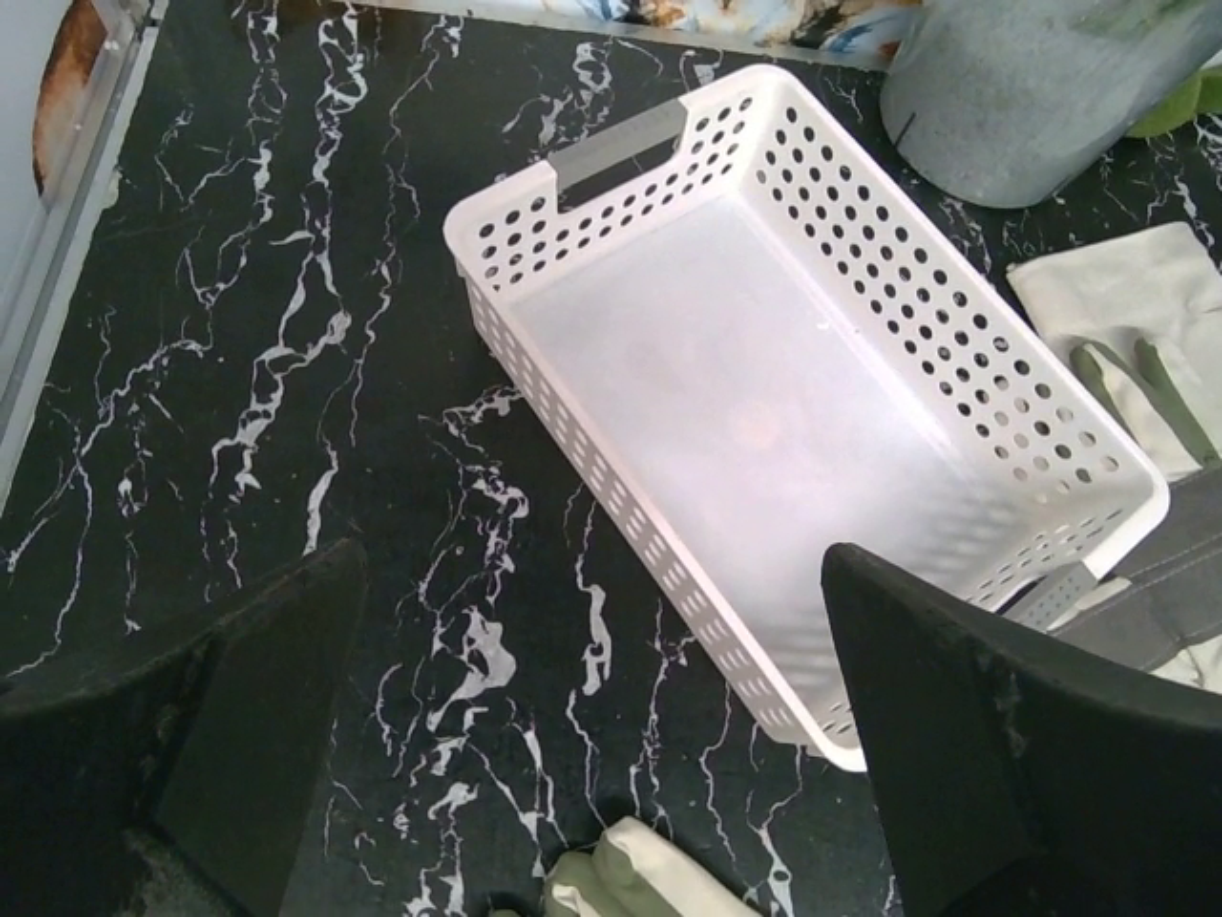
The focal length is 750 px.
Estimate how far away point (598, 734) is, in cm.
34.9
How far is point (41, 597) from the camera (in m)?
0.343
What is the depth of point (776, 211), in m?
0.443
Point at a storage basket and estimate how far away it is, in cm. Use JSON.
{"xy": [770, 367], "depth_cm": 42.0}
